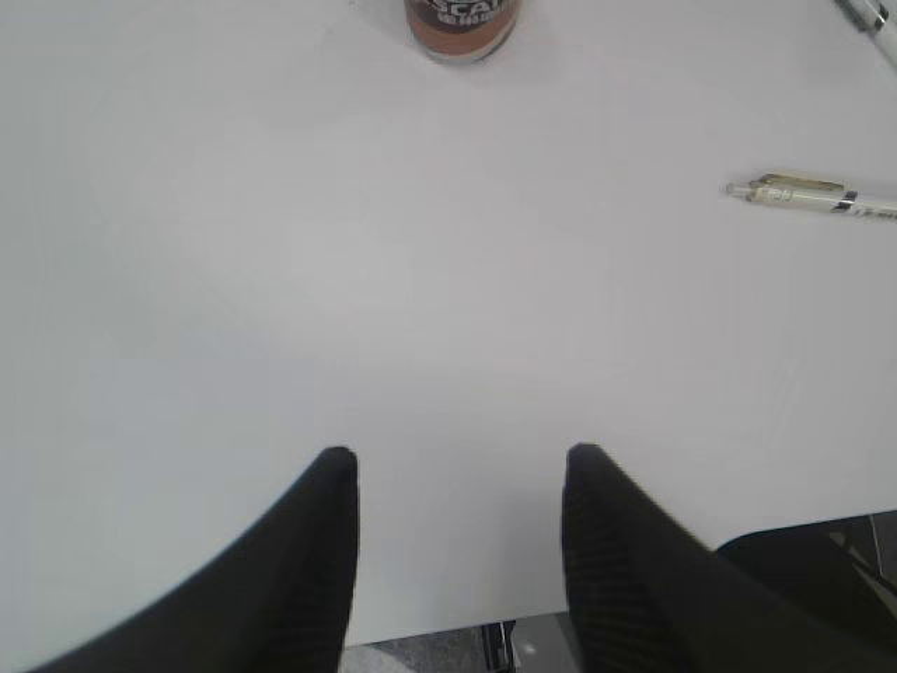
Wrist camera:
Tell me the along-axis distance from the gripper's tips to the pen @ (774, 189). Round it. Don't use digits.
twenty-five centimetres
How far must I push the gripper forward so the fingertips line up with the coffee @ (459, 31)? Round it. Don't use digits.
twenty-five centimetres
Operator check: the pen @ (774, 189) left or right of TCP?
right
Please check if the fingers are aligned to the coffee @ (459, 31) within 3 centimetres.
no
